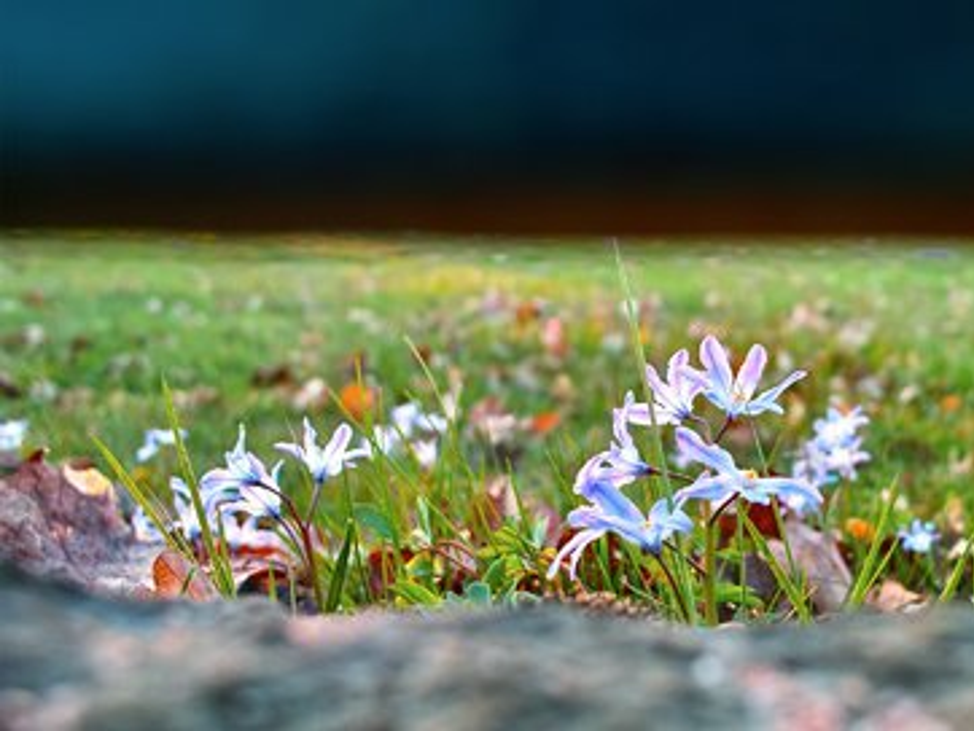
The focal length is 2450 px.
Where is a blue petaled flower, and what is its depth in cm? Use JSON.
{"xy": [738, 477], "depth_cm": 59.9}
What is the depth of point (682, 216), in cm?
46.5
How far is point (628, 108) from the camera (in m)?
0.452
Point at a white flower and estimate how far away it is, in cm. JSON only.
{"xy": [324, 455], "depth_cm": 69.1}
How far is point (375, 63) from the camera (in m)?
0.458
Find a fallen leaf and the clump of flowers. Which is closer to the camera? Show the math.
Fallen leaf: at (816, 565), depth ≈ 75.3 cm
Clump of flowers: at (684, 455), depth ≈ 64.7 cm
Compare the depths: 64.7 < 75.3
Closer to the camera: clump of flowers
